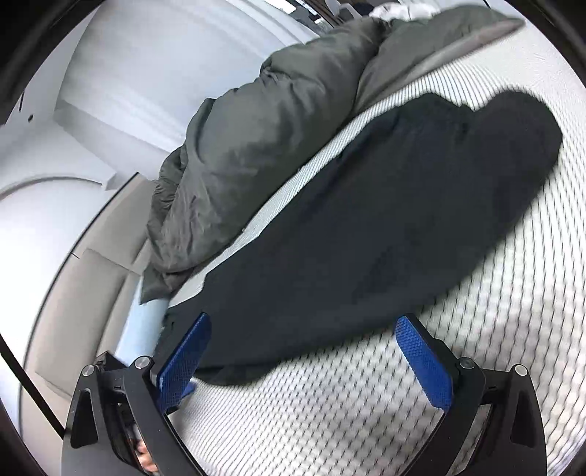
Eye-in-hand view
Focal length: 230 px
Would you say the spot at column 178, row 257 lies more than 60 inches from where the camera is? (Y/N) N
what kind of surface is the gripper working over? a bed with a white textured cover
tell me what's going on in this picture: a two-fingered gripper with blue pads is held over a white textured bed cover, with a dark piece of fabric lying across it and a bunched-up grey cover behind.
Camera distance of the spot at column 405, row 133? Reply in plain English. The camera is 8.4 inches from the spot at column 405, row 133.
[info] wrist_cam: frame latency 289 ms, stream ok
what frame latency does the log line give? 289 ms
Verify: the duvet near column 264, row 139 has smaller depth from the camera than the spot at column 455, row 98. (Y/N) N
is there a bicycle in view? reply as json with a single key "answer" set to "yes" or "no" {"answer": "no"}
